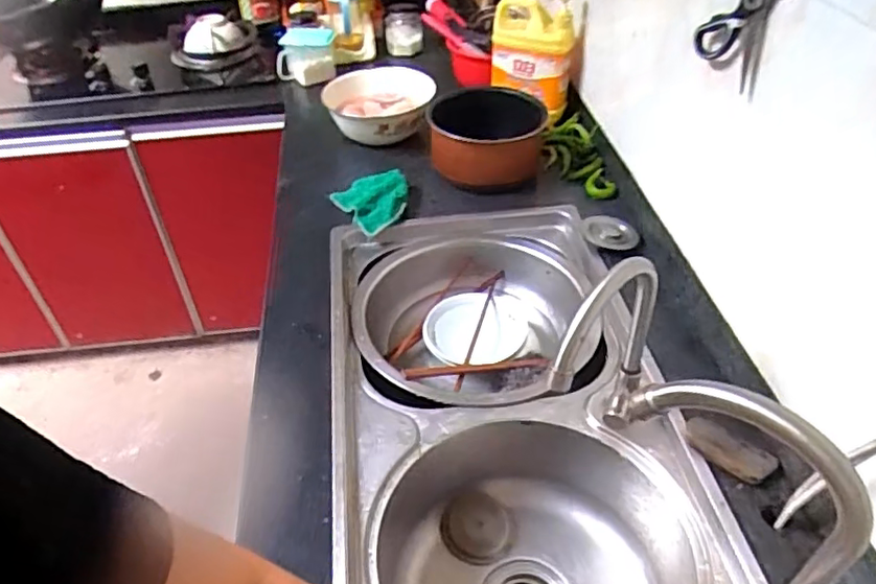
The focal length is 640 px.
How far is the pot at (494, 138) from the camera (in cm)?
113.1
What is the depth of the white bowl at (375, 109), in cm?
126.9
